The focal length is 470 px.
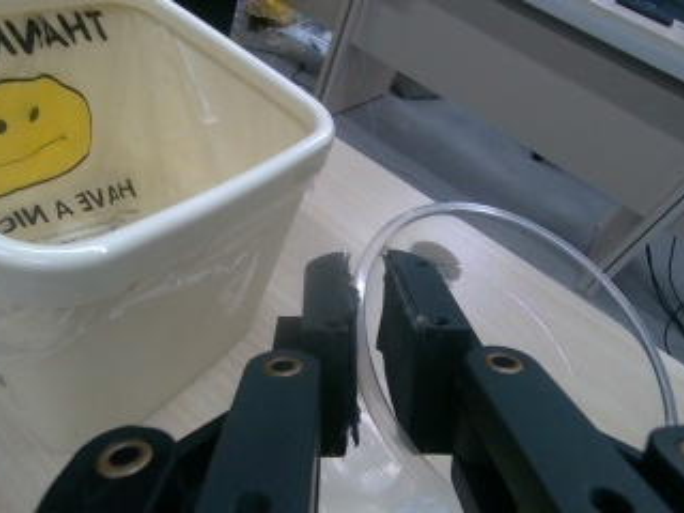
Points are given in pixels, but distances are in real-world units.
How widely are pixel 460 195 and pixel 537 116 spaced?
1.325ft

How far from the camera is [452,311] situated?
0.081 meters

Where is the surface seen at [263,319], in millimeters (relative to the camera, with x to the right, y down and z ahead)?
(-52, 42, 307)

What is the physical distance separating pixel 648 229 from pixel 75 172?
156.4 cm

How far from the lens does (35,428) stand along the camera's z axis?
202 millimetres

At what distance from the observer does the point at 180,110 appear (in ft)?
0.861

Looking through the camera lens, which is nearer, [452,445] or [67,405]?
[452,445]

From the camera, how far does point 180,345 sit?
20.9 cm

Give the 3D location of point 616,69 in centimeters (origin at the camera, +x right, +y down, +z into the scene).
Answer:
(73.7, -50.4, 127.4)

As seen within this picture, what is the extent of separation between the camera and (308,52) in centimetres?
202.4

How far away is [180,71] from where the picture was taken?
24.9cm

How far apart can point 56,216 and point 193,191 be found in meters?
0.086

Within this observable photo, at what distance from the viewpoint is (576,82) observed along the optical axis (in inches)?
52.63

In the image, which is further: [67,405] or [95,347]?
[67,405]

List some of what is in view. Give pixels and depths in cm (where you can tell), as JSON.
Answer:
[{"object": "clear round plastic cup", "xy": [531, 229]}, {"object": "bin", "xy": [191, 229], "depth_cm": 14.5}]

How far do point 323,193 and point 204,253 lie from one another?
0.271 metres

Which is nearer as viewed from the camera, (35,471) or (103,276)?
(103,276)

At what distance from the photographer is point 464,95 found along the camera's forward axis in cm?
151.5
